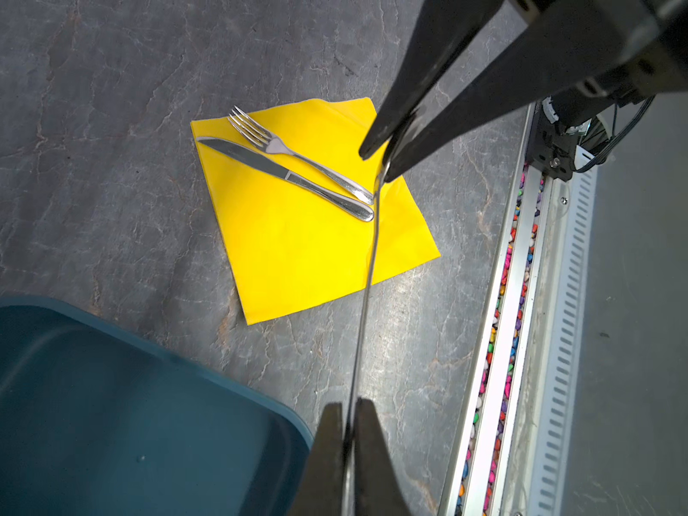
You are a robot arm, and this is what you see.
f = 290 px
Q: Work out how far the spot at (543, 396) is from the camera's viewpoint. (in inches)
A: roughly 12.9 in
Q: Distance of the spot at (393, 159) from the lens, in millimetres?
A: roughly 117 mm
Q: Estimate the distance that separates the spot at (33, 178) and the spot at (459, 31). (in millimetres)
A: roughly 334 mm
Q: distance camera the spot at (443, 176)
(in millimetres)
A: roughly 351 mm
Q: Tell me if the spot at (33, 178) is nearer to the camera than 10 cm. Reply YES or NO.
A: NO
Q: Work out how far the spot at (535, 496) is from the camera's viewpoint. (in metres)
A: roughly 0.301 m
